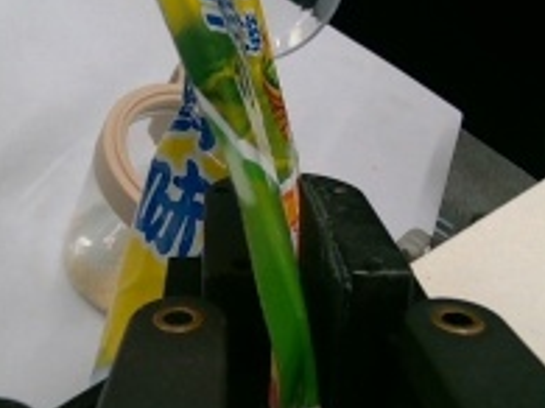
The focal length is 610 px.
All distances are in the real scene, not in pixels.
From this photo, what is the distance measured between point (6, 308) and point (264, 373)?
229 millimetres

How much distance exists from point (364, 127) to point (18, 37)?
0.833ft

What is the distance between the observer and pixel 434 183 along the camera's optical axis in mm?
471

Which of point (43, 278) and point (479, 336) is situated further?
point (43, 278)

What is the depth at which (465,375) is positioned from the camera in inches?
2.63

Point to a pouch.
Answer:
(174, 202)

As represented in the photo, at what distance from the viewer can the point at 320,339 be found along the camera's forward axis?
8.5 centimetres

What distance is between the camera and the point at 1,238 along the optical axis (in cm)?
29.1

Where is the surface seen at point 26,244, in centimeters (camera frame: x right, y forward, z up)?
(-12.4, 29.5, -2.0)

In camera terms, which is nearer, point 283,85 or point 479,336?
point 479,336

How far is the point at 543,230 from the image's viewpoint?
0.477ft

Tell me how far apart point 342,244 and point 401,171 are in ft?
1.265

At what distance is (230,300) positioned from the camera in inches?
3.23

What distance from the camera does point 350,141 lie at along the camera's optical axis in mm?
455

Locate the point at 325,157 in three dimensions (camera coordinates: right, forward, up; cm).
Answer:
(3.6, 43.3, 3.2)

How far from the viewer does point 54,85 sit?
360 millimetres

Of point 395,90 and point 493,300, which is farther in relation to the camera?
point 395,90

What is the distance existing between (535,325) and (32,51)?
1.090ft
